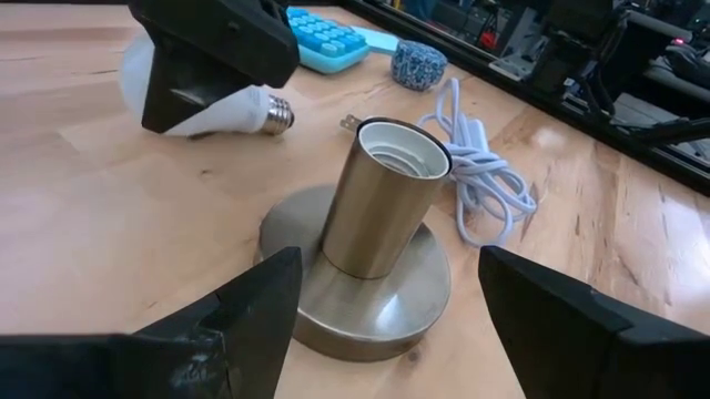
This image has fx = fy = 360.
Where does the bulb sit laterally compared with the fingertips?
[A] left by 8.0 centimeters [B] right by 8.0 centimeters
[A] left by 8.0 centimeters

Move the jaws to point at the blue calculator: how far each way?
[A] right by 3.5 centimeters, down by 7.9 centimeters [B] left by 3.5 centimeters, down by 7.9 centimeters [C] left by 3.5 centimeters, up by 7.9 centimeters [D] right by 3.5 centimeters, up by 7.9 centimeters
[C] left by 3.5 centimeters, up by 7.9 centimeters

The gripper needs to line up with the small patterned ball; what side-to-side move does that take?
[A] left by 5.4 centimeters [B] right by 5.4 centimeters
[B] right by 5.4 centimeters

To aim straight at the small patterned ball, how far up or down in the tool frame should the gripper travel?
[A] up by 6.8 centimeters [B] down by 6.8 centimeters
[A] up by 6.8 centimeters

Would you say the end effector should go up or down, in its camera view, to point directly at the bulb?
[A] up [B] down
[A] up

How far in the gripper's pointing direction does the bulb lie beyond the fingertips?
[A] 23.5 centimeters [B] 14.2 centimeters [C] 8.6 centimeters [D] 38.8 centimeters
[B] 14.2 centimeters

